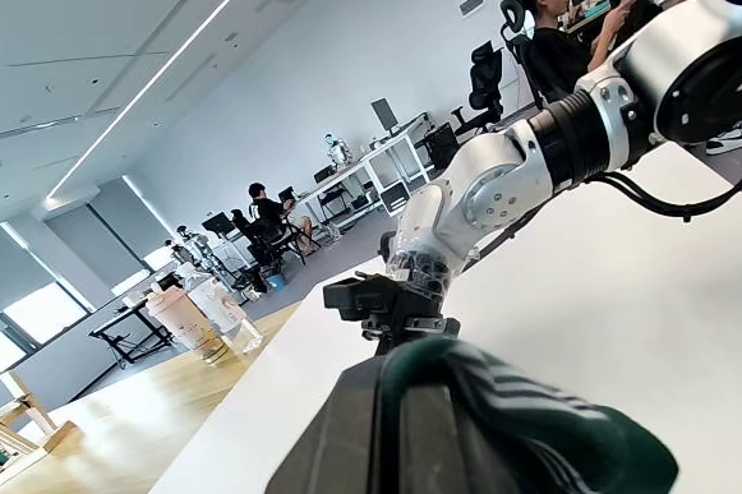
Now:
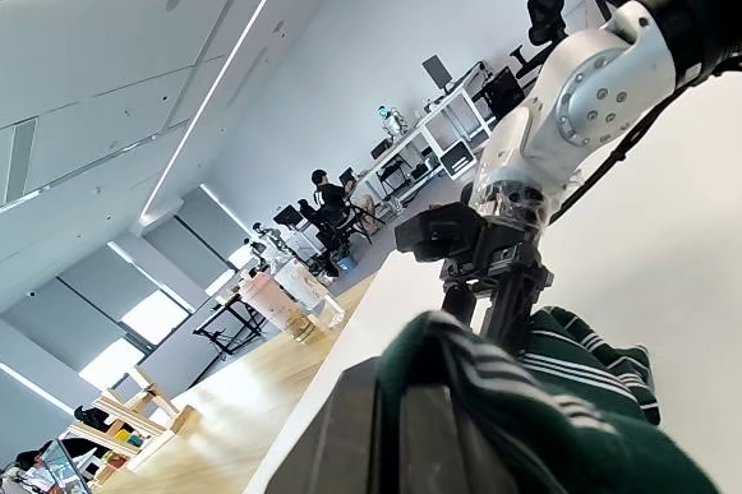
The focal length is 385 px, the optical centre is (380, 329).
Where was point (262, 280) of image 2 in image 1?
[174, 295]
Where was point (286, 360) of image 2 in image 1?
[193, 381]
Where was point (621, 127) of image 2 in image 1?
[510, 219]
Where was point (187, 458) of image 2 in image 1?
[59, 484]
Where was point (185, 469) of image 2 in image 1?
out of view
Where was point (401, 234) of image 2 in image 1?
moved
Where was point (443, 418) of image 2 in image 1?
on the gripper
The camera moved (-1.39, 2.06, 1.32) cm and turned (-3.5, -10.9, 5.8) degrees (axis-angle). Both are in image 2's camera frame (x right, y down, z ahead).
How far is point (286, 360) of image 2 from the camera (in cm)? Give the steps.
Match in image 1: (193, 381)
Lens distortion: small
Corrected for the turn = (193, 381) rotated by (3.5, 10.9, -5.8) degrees = (282, 368)
Shift in y = 368 − 360 = 8 px, too small to triangulate
Depth by eye ≈ 89.3 cm
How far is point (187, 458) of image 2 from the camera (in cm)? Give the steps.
Match in image 1: (59, 484)
Lens distortion: small
Corrected for the turn = (59, 484) rotated by (3.5, 10.9, -5.8) degrees = (186, 465)
Shift in y = 465 − 458 = 7 px, too small to triangulate
Depth by eye ≈ 86.3 cm
